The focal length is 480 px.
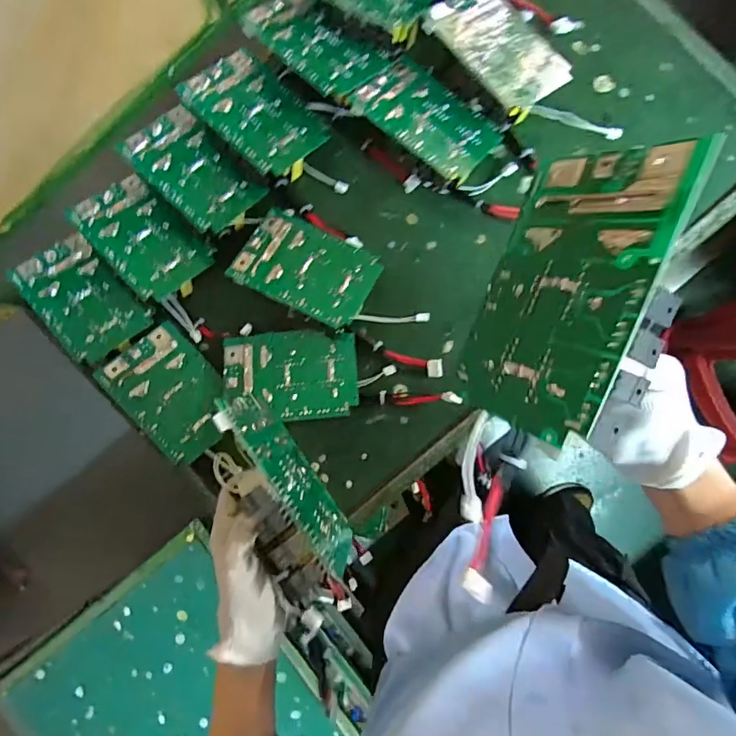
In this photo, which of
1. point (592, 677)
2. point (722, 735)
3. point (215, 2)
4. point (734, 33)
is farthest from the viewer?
point (734, 33)

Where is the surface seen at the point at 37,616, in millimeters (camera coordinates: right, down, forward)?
(-1049, 789, 1516)

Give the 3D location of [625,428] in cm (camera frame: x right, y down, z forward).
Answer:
(16.9, 3.9, 31.4)

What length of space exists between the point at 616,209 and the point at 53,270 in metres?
0.658

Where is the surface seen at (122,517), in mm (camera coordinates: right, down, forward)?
(-858, 521, 1669)

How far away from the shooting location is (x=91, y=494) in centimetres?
162.7

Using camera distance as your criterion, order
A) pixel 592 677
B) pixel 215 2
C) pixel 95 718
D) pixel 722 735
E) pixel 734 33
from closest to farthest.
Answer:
pixel 722 735, pixel 592 677, pixel 215 2, pixel 95 718, pixel 734 33

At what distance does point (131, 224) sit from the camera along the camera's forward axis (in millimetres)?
617

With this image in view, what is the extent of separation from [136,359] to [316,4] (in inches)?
20.02

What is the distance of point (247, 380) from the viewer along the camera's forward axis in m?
0.586

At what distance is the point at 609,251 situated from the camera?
9.95 inches

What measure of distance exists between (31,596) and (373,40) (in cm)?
178.4

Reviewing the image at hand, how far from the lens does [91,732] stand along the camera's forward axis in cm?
91.6

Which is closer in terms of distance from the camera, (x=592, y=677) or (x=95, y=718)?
(x=592, y=677)

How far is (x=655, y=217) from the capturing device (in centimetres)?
23.8

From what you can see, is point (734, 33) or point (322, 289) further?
point (734, 33)

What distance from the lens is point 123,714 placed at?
920mm

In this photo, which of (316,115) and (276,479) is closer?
(276,479)

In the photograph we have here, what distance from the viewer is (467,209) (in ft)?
1.971

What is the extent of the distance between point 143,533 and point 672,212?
73.26 inches

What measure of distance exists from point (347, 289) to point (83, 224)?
1.126 feet

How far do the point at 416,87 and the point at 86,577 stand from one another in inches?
69.48

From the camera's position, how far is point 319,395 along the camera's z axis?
57.1 centimetres
